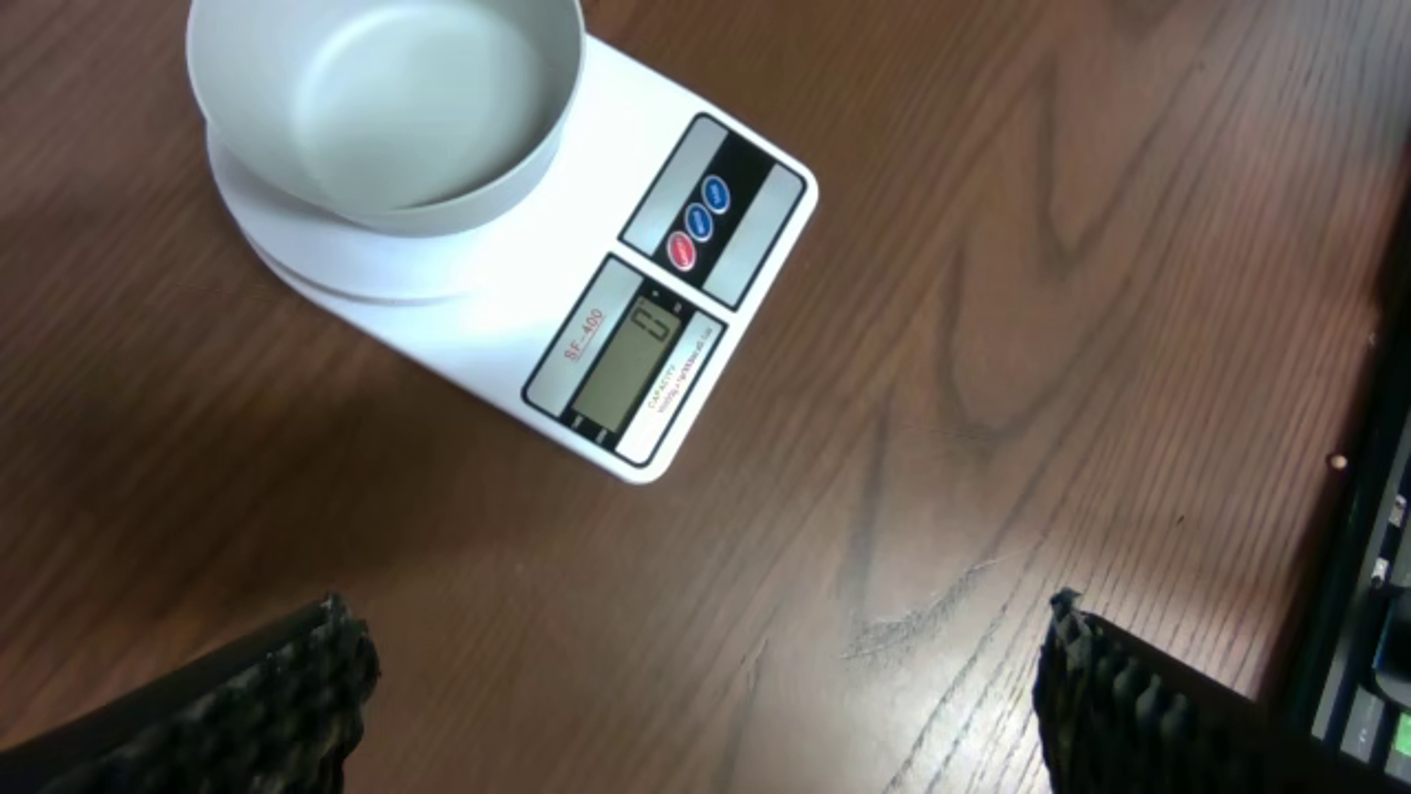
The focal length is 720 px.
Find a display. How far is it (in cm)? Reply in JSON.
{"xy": [649, 329], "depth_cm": 28.2}
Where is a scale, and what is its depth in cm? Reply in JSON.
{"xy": [576, 307], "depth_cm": 27.6}
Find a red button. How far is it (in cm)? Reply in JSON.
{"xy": [677, 243], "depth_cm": 28.9}
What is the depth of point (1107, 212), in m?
0.337
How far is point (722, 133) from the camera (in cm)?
29.9
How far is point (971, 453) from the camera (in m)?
0.306
